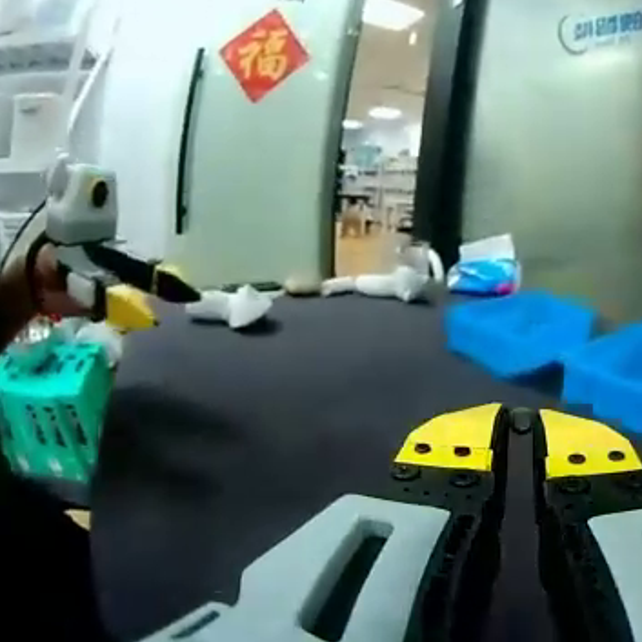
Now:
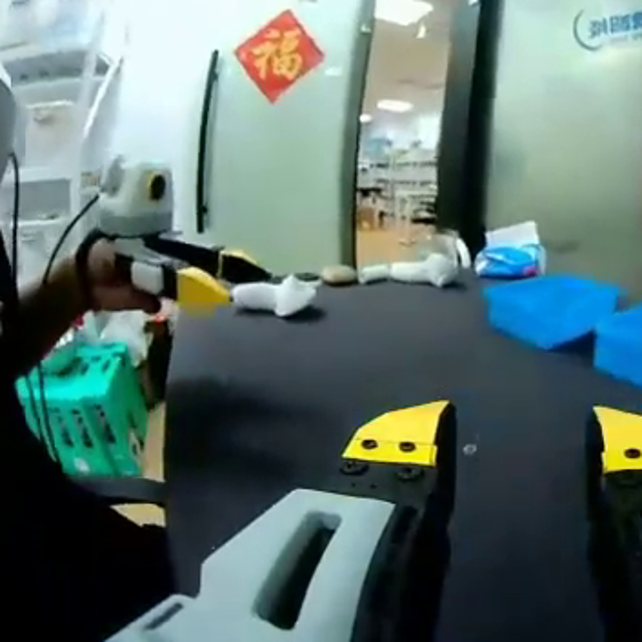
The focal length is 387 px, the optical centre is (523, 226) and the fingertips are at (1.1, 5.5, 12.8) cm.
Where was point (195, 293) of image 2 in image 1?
[120, 312]
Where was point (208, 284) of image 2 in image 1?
[133, 303]
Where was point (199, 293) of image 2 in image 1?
[124, 312]
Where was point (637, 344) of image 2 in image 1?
[610, 377]
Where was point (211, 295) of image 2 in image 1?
[135, 314]
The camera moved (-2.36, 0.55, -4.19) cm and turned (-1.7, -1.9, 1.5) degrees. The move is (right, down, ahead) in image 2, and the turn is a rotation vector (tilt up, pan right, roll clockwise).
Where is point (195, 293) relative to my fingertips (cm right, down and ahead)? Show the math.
Match in image 1: (120, 312)
Lens distortion: too large to triangulate
Estimated depth ≈ 19.5 cm
Right of the camera ≈ -23.1 cm
Down from the camera ≈ 4.7 cm
Offset = (right, down, depth) - fingertips = (-23.1, 4.7, 19.5) - (1.1, 5.5, 12.8) = (-24.2, -0.8, 6.7) cm
Would the fingertips close on that exact spot? no
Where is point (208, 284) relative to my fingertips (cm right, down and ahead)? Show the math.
Match in image 1: (133, 303)
Lens distortion: too large to triangulate
Estimated depth ≈ 19.7 cm
Right of the camera ≈ -21.6 cm
Down from the camera ≈ 4.0 cm
Offset = (right, down, depth) - fingertips = (-21.6, 4.0, 19.7) - (1.1, 5.5, 12.8) = (-22.7, -1.5, 6.9) cm
Would the fingertips close on that exact spot? no
